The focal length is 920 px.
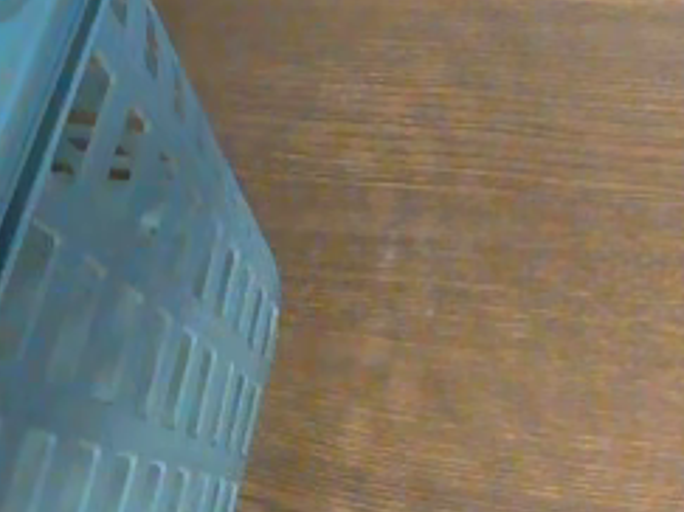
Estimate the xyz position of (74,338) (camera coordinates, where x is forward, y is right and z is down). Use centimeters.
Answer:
(20.8, -5.8, 1.8)

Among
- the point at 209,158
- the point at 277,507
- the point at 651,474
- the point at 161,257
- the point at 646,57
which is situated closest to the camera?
the point at 161,257

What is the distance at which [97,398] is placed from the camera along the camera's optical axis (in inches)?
8.89

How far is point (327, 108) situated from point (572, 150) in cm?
12.3

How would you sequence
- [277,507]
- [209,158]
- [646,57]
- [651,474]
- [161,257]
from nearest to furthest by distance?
[161,257]
[209,158]
[651,474]
[277,507]
[646,57]

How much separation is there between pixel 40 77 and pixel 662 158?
33.0 centimetres

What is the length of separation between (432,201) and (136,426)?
0.681 feet

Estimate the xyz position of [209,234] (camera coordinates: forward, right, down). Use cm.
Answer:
(29.3, -4.1, -0.7)

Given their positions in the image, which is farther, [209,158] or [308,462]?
[308,462]

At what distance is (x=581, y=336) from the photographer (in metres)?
0.390

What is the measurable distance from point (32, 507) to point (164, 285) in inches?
3.00

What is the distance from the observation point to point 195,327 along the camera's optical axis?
29.6 cm

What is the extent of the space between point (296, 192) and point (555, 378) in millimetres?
150

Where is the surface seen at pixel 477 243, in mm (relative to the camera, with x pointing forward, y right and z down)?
(414, 62, -6)

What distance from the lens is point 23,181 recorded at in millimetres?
137

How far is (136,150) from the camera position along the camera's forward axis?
22.0 cm

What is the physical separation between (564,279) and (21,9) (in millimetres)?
302

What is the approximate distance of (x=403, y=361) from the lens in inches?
15.92

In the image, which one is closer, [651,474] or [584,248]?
[651,474]

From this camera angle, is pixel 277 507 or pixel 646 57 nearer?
pixel 277 507

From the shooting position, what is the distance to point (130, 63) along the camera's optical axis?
206mm

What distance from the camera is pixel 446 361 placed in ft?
1.312

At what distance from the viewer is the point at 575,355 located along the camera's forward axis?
0.388m
